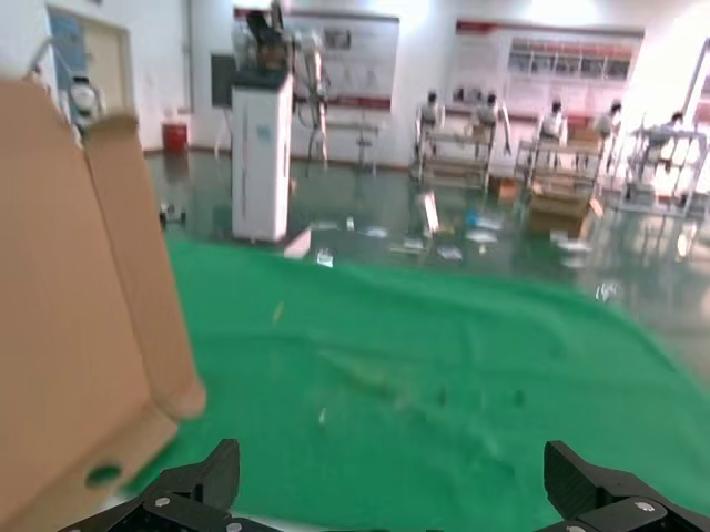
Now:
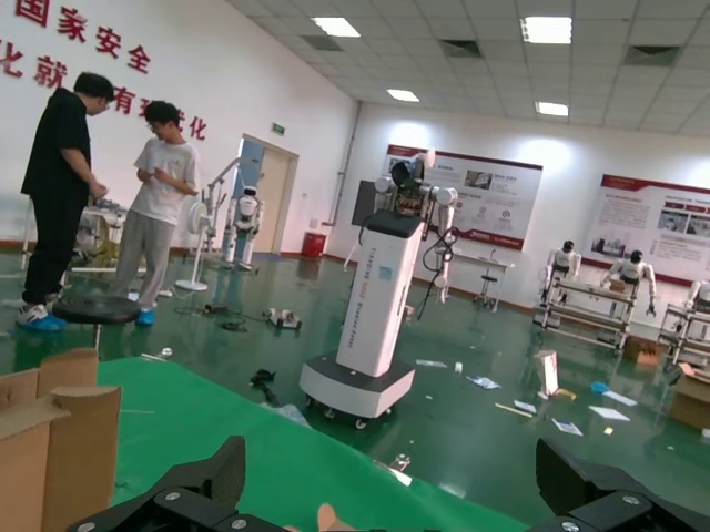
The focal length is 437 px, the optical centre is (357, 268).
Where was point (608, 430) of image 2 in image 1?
[482, 251]
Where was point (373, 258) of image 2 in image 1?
[247, 119]
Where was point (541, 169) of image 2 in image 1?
[398, 21]
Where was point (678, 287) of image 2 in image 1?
[527, 124]
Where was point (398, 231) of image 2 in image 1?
[268, 84]
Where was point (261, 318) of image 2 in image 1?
hidden
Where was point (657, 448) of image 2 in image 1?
[519, 257]
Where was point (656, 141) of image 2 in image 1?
out of view
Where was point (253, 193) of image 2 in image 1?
[86, 81]
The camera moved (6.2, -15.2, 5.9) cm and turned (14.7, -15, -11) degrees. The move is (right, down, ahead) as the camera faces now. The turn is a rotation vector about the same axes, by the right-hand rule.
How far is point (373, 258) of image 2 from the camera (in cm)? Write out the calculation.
Same point in image 1: (247, 119)
Lens distortion: small
With the camera's turn undone = (247, 119) rotated by (-14.7, 15, 11) degrees = (384, 232)
Parallax in y = 232 − 258 = -26 px
Pixels from centre = 232 − 268 = -36 px
Depth = (focal length × move down − pixels from centre × move ahead) / parallax = (437 × (-15.2) − (-36) × 5.9) / (-26) = (-6642.4 − (-212.4)) / (-26) = -6430 / (-26) = 247.3 cm
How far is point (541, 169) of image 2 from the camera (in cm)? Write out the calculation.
Same point in image 1: (398, 21)
Lens distortion: small
With the camera's turn undone = (398, 21) rotated by (-14.7, 15, 11) degrees = (544, 163)
Parallax in y = 163 − 169 = -6 px, too small to triangulate
Estimated depth ≈ 738.6 cm
